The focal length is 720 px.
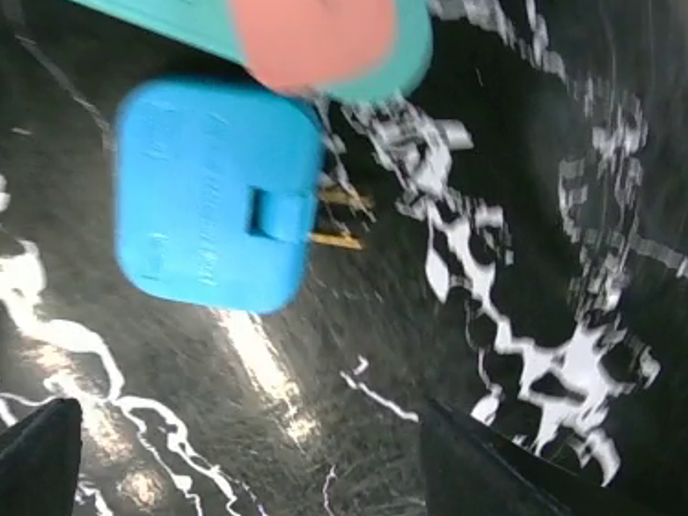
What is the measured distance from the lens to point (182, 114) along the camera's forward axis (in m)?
0.20

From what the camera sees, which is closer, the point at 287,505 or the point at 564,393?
the point at 564,393

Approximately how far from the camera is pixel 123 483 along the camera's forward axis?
0.27 meters

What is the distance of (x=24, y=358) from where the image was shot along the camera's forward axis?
250 millimetres

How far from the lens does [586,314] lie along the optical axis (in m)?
0.23

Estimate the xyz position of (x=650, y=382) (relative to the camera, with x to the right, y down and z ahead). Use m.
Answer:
(0.095, 0.039, 0.233)

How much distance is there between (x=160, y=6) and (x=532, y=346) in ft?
0.48

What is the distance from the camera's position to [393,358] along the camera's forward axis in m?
0.24

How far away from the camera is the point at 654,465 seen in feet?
0.80

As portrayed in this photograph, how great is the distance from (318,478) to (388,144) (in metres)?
0.12

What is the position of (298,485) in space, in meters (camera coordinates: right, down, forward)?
(-0.017, 0.084, 0.259)

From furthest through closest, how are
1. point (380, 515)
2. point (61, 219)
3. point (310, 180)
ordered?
point (380, 515)
point (61, 219)
point (310, 180)

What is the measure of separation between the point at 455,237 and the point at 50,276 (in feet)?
0.44

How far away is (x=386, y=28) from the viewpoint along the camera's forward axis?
131mm

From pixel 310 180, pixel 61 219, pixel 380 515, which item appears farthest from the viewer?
pixel 380 515

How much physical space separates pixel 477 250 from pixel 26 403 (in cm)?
17.3

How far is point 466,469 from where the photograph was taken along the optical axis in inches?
4.65

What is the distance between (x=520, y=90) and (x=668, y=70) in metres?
0.04

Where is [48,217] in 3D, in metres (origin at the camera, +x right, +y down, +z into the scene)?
(-0.097, -0.014, 0.229)

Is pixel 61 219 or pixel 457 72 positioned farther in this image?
pixel 61 219

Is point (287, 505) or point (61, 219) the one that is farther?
point (287, 505)

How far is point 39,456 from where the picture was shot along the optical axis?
0.373 ft
